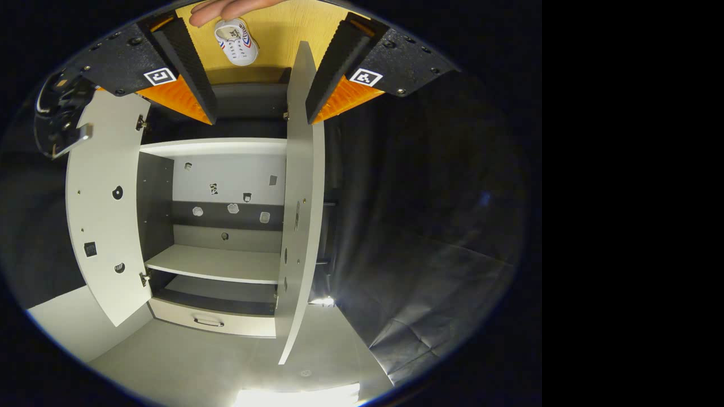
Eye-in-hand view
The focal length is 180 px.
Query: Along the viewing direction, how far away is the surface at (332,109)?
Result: 115 millimetres
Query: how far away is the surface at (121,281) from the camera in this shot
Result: 327 millimetres
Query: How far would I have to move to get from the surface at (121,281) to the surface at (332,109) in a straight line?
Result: 606 millimetres
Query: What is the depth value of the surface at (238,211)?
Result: 711 millimetres
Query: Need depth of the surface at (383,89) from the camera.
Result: 66 millimetres
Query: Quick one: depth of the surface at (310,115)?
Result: 134 millimetres
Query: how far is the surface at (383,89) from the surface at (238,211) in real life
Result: 682 millimetres
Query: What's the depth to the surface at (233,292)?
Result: 640 millimetres
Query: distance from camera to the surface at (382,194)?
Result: 667 millimetres
